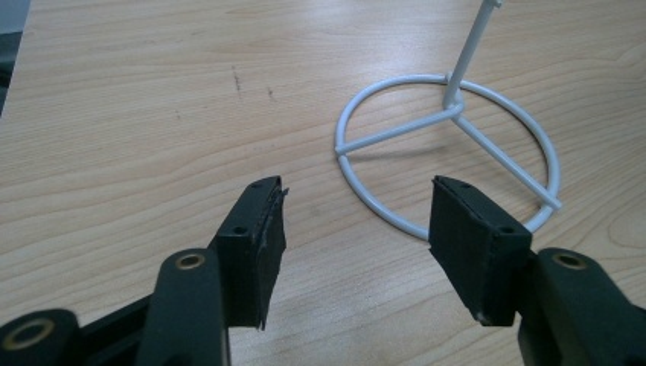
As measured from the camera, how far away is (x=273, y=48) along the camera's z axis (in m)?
0.264

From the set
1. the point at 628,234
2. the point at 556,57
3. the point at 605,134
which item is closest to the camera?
the point at 628,234

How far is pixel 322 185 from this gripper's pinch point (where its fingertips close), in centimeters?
7.6

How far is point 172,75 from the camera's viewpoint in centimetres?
24.1

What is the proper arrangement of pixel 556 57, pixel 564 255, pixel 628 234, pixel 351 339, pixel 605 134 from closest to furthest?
1. pixel 564 255
2. pixel 351 339
3. pixel 628 234
4. pixel 605 134
5. pixel 556 57

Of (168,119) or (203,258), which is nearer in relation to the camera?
(203,258)

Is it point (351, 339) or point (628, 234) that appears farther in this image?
point (628, 234)

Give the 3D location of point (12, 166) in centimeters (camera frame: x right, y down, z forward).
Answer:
(-17.9, -0.9, 18.9)

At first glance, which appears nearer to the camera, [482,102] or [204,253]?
[204,253]

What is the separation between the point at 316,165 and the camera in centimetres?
19.7

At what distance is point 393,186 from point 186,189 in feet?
0.383

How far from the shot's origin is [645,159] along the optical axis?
0.687ft

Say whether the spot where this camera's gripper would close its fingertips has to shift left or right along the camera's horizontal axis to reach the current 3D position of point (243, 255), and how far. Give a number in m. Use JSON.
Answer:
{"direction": "left", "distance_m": 0.027}

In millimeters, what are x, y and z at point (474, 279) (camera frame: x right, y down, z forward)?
(36, 23, 78)

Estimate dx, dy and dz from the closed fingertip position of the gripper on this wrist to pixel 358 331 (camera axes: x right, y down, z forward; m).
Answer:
(0.006, 0.057, 0.031)

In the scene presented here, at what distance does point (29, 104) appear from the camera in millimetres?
219

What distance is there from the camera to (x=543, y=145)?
0.207m

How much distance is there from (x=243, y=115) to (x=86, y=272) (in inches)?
4.85

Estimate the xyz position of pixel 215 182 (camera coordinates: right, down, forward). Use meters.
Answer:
(-0.061, -0.001, 0.187)

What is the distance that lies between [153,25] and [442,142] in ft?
0.835

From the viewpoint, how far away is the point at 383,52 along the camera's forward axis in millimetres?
266

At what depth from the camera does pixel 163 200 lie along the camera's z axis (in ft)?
0.590

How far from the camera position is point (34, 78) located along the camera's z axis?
23.4 centimetres

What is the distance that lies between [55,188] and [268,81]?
0.477 ft

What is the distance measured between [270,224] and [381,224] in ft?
0.336

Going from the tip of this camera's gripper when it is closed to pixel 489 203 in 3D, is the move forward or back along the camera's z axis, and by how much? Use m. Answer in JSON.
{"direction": "back", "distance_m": 0.031}

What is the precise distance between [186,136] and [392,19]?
21.1cm
